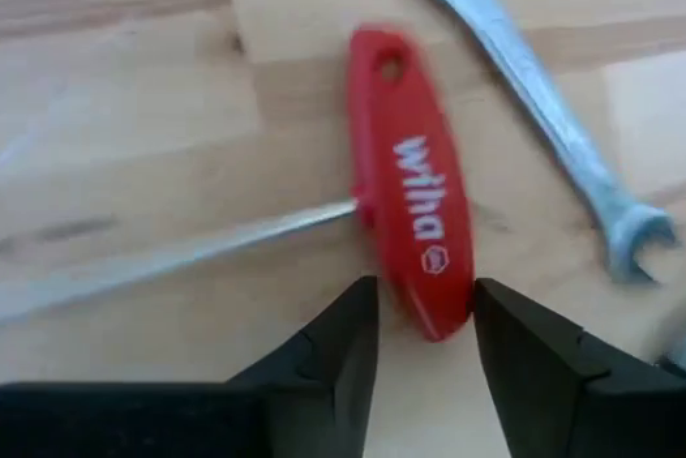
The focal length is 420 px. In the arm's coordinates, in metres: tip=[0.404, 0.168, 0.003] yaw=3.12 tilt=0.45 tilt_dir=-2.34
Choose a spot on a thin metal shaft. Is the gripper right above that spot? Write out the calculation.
Thin metal shaft: pixel (161, 261)
Spot straight below the gripper: (428, 297)
Gap right in the picture ≈ -0.063 m
Gap up in the picture ≈ 0.011 m
Picture right, in the arm's axes = (cos(yaw), sin(yaw)) = (cos(3.12), sin(3.12)) = (-1.000, 0.022)
Picture up, in the arm's axes = (-sin(yaw), cos(yaw)) = (-0.022, -1.000)
Move = gap right × picture right + gap up × picture up = -0.063 × (-1.000, 0.022) + 0.011 × (-0.022, -1.000) = (0.063, -0.012) m
Goal = tip + move = (0.404, 0.168) + (0.063, -0.012) = (0.467, 0.156) m
Distance to move = √(0.063² + (-0.012)²) = 0.064 m
Lined up (within 0.02 m)? 0.064 ≥ 0.02, so no
